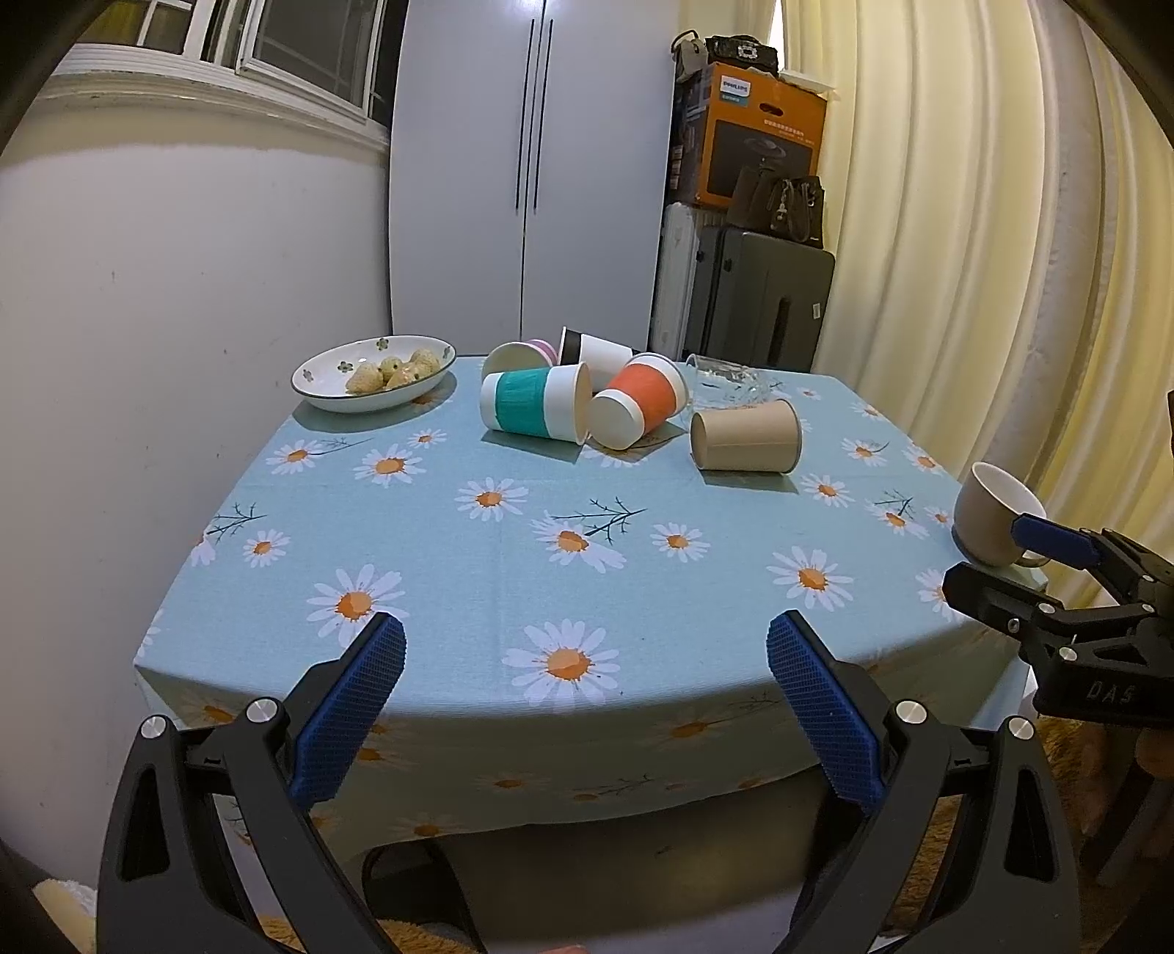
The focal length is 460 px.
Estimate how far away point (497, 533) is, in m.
0.310
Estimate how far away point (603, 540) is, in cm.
31.2
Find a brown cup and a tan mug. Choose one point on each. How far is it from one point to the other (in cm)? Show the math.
Brown cup: at (760, 435), depth ≈ 36.4 cm
Tan mug: at (976, 511), depth ≈ 29.9 cm
Gap in the image plane ≈ 21.5 cm
Depth gap = 36.4 − 29.9 = 6.5 cm
Total distance = √(gap in the image plane² + depth gap²) = √(21.5² + 6.5²) = 22.5 cm
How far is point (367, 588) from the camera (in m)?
0.255
